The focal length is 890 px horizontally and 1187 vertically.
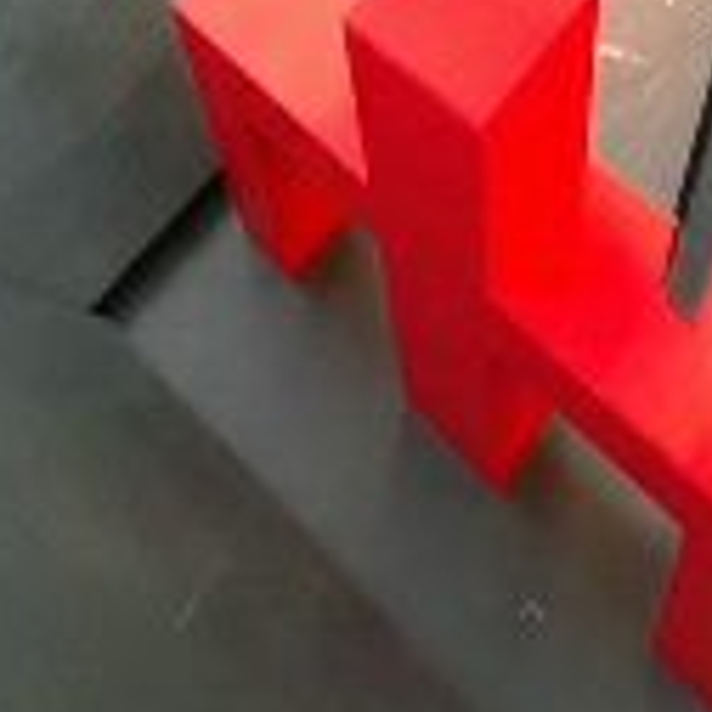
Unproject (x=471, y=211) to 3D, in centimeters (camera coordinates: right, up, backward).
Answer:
(1.9, 1.8, -14.4)

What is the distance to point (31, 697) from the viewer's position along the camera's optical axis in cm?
14.4

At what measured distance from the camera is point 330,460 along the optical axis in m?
0.224

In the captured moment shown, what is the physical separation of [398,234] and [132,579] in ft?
0.227

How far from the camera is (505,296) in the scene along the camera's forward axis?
0.156 meters

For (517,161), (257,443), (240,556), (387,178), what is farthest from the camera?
(257,443)

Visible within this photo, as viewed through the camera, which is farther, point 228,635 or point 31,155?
point 31,155

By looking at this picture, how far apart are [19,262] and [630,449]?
0.527 ft

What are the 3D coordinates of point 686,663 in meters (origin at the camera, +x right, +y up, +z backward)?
(0.069, -0.048, -0.183)

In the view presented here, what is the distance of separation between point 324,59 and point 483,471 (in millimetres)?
82

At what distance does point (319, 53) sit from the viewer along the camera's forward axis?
185 millimetres

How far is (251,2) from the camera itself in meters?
0.194

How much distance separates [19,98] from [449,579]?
0.141 metres

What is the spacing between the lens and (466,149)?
13.5cm

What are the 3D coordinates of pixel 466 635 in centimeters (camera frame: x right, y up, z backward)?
(2.5, -4.7, -20.2)

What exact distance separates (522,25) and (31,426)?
119 mm

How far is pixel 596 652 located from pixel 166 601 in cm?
9.2

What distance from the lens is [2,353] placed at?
20.6 centimetres

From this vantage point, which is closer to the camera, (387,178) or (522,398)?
(387,178)

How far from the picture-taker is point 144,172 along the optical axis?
0.246 metres

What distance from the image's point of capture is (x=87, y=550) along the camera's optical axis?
6.80 inches

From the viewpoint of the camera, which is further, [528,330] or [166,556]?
[166,556]

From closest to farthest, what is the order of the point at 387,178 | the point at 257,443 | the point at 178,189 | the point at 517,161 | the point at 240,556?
1. the point at 517,161
2. the point at 387,178
3. the point at 240,556
4. the point at 257,443
5. the point at 178,189
